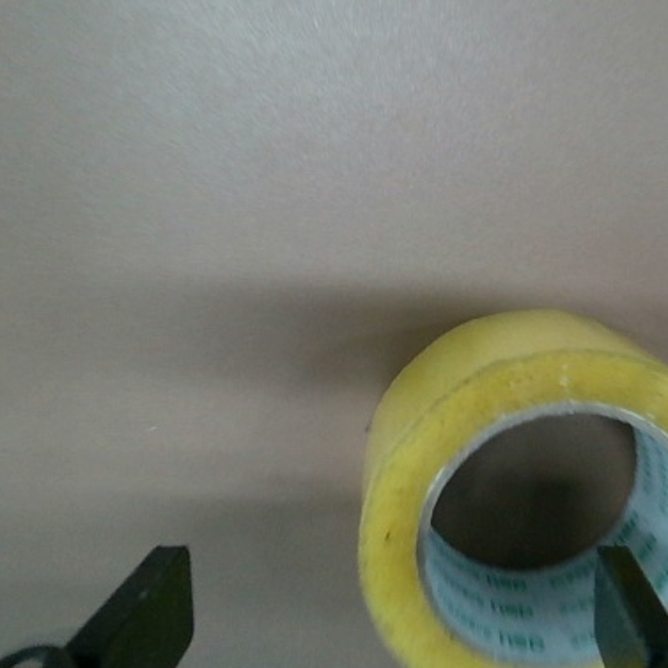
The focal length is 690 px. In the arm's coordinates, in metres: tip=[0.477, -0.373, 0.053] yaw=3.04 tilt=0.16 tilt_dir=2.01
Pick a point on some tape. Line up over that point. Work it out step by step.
Tape: at (497, 638)
Going straight down, the gripper lands at: (394, 554)
Gap right in the image ≈ 0.028 m
Gap up in the image ≈ -0.034 m
Image right, in the arm's axes = (cos(yaw), sin(yaw)) = (cos(3.04), sin(3.04)) = (-0.995, 0.101)
Image up, in the arm's axes = (-sin(yaw), cos(yaw)) = (-0.101, -0.995)
Move = gap right * image right + gap up * image up = 0.028 * (-0.995, 0.101) + (-0.034) * (-0.101, -0.995) = (-0.024, 0.037) m
New position = tip + move = (0.477, -0.373) + (-0.024, 0.037) = (0.453, -0.336) m
Distance to move = sqrt((-0.024)^2 + 0.037^2) = 0.044 m
Already lined up (within 0.02 m)? 0.044 >= 0.02, so no
